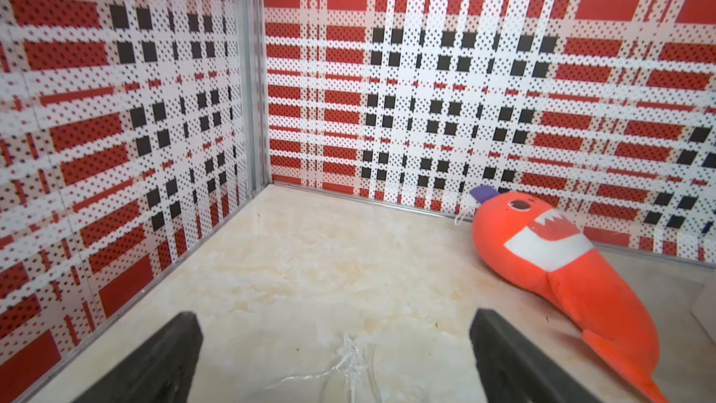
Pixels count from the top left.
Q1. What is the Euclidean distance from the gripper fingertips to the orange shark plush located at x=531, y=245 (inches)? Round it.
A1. ~12 inches.

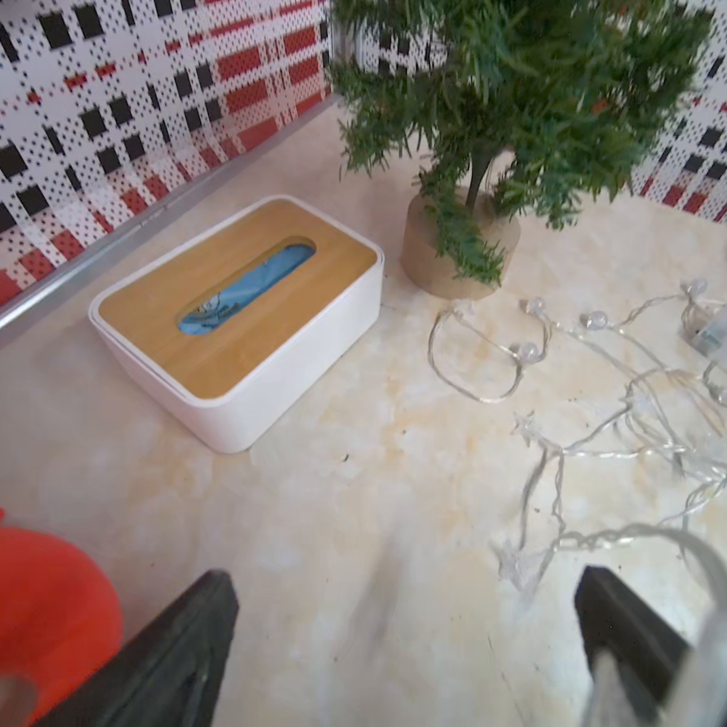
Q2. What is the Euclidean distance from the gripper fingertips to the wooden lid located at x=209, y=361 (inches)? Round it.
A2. ~8 inches.

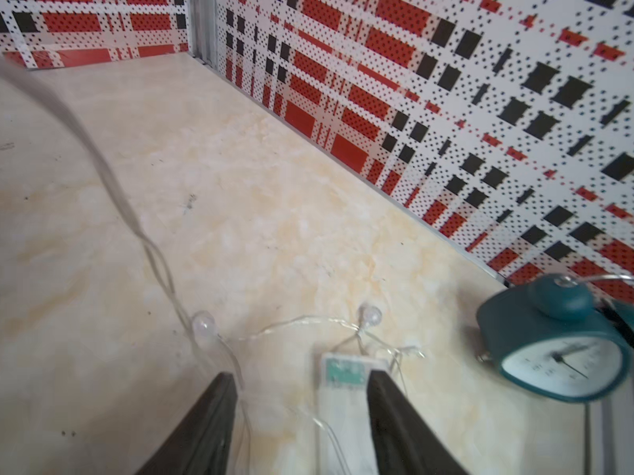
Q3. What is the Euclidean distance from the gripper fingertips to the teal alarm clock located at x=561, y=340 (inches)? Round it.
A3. ~8 inches.

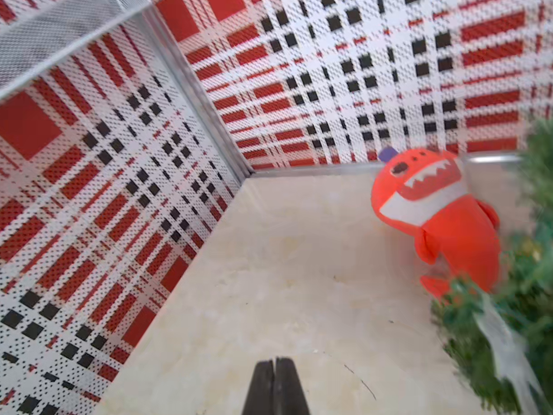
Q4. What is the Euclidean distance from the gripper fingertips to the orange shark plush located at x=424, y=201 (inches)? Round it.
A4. ~13 inches.

